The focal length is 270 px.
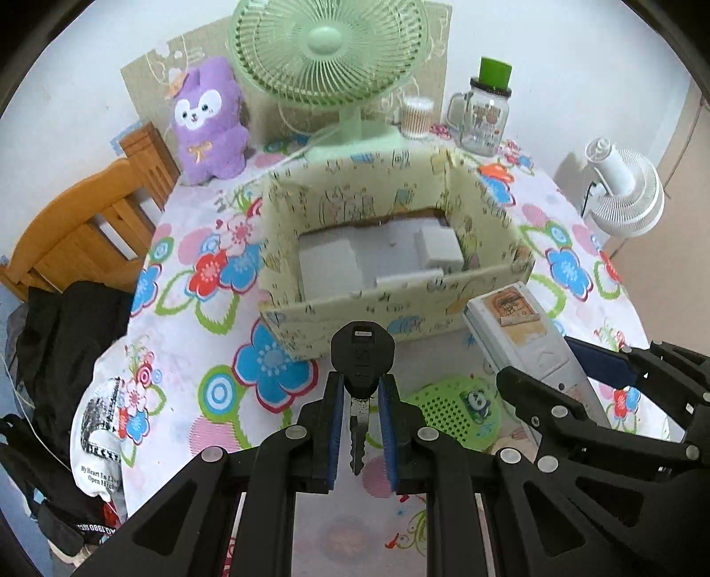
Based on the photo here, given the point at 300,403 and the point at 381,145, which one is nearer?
the point at 300,403

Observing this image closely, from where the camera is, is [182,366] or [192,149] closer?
[182,366]

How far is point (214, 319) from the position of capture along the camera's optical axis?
26.7cm

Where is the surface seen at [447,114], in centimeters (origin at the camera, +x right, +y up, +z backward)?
(18.7, 41.2, -44.3)

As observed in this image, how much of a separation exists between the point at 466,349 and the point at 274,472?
0.720ft

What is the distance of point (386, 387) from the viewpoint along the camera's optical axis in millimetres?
108

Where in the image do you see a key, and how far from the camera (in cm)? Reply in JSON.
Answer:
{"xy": [363, 360], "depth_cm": 12.8}

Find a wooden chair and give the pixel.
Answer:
(89, 222)

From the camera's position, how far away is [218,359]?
0.25 metres

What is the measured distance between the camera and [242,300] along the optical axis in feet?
0.90

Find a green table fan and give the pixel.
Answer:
(331,58)

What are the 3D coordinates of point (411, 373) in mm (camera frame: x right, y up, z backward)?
(47, -56, -234)

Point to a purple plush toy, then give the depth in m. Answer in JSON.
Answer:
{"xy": [207, 120], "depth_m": 0.298}

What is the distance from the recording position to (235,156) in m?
0.37

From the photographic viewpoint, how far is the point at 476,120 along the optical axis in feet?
1.12

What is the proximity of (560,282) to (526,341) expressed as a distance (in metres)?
0.22

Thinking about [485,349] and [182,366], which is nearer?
[485,349]

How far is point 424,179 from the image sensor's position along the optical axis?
257 mm

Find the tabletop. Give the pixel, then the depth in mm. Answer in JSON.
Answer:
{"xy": [187, 320], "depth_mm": 267}

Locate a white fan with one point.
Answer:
[626,195]

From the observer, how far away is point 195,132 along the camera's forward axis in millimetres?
304

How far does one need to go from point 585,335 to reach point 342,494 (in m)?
0.31

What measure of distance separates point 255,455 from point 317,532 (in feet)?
0.56
